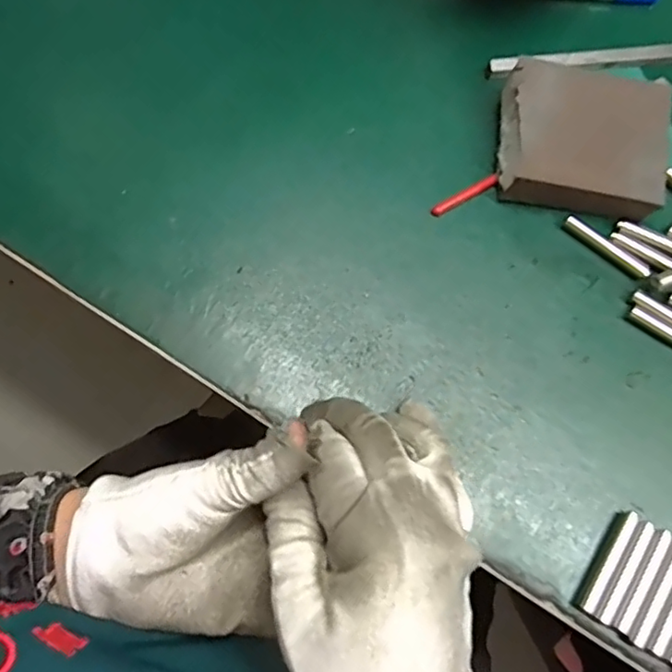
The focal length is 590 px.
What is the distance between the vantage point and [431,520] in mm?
222

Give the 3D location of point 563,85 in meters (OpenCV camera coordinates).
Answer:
(0.118, -0.130, 0.303)

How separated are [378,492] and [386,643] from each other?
0.049m

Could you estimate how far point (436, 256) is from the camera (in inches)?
12.14

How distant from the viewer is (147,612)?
23.8cm

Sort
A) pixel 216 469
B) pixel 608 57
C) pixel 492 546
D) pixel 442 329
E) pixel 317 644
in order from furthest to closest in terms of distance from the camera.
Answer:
pixel 608 57
pixel 442 329
pixel 492 546
pixel 216 469
pixel 317 644

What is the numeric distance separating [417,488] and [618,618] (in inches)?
4.45

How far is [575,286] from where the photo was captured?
30.4cm

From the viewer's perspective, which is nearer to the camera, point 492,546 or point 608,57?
point 492,546

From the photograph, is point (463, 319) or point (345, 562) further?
point (463, 319)

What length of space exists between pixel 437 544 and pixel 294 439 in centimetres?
6.4

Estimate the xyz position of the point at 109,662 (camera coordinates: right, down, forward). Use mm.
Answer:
(-83, 120, 219)

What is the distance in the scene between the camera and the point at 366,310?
299 mm

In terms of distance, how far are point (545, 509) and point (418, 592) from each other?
0.096 m

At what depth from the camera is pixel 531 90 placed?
300 mm

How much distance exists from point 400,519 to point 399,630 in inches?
1.39

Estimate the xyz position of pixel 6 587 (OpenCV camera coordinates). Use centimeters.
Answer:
(-12.7, 9.7, 22.9)

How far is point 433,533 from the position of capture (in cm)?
21.9

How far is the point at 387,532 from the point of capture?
0.690 ft

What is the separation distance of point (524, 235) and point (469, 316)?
2.11 inches

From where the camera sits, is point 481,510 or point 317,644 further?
point 481,510

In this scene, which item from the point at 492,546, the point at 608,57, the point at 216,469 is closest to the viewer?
the point at 216,469

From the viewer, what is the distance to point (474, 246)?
12.17 inches
